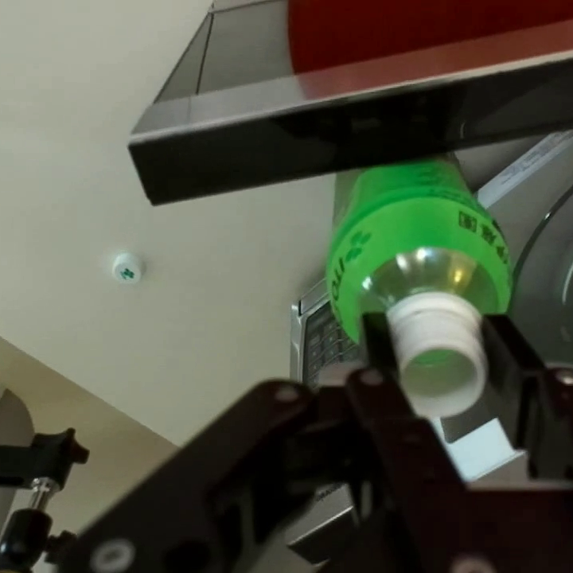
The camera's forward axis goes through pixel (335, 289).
x, y, z in cm of the bottle relative to the camera (x forward, y right, z down)? 18.2, 2.6, -1.1
